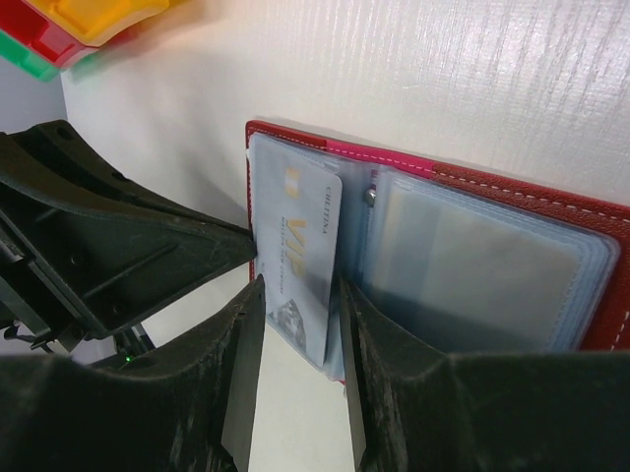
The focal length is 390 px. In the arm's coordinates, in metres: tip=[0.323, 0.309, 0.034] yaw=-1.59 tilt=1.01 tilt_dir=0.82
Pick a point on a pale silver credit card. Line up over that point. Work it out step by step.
Pale silver credit card: at (296, 199)
Spot straight below the gripper: (317, 283)
Error right in the image ≈ -0.011 m
Error up in the image ≈ 0.033 m
Image right, in the arm's axes = (cos(yaw), sin(yaw)) = (cos(-1.59), sin(-1.59)) = (-0.019, -1.000)
Image up, in the arm's axes = (-sin(yaw), cos(yaw)) = (1.000, -0.019)
Move = error right · image right + error up · image up = -0.011 · (-0.019, -1.000) + 0.033 · (1.000, -0.019) = (0.033, 0.010) m
Target = tip + move = (0.323, 0.309) + (0.033, 0.010) = (0.356, 0.319) m
Distance to move = √(0.033² + 0.010²) = 0.034 m
Lined up before the move (within 0.02 m)? 0.034 ≥ 0.02, so no
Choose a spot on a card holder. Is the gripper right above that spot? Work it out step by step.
Card holder: at (482, 261)
Spot straight below the gripper: (317, 283)
Error right in the image ≈ 0.062 m
Error up in the image ≈ 0.022 m
Image right, in the arm's axes = (cos(yaw), sin(yaw)) = (cos(-1.59), sin(-1.59)) = (-0.019, -1.000)
Image up, in the arm's axes = (-sin(yaw), cos(yaw)) = (1.000, -0.019)
Move = error right · image right + error up · image up = 0.062 · (-0.019, -1.000) + 0.022 · (1.000, -0.019) = (0.021, -0.062) m
Target = tip + move = (0.323, 0.309) + (0.021, -0.062) = (0.344, 0.247) m
Distance to move = √(0.021² + (-0.062)²) = 0.065 m
Lined up (within 0.02 m)? 0.065 ≥ 0.02, so no
